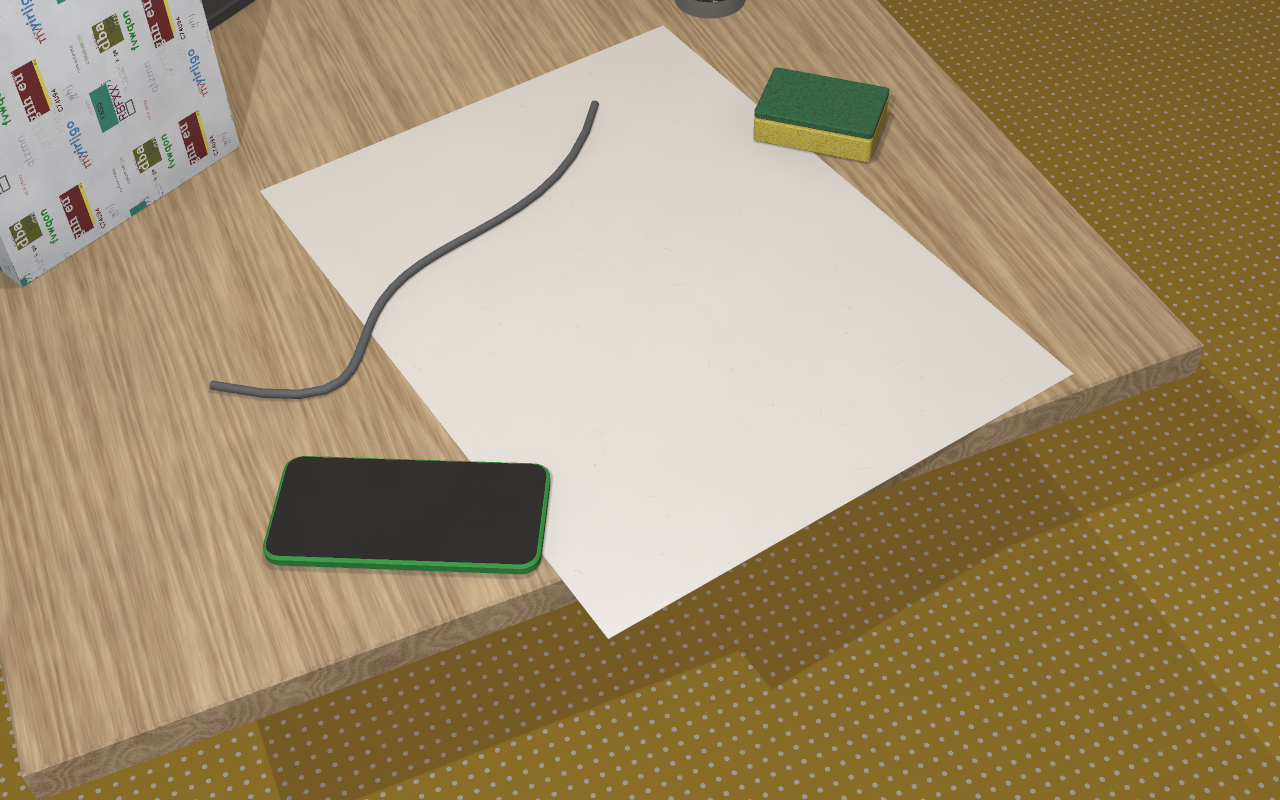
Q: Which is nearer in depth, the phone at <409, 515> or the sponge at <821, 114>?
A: The phone.
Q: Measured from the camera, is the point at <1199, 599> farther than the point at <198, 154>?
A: Yes.
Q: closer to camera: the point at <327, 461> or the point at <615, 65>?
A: The point at <327, 461>.
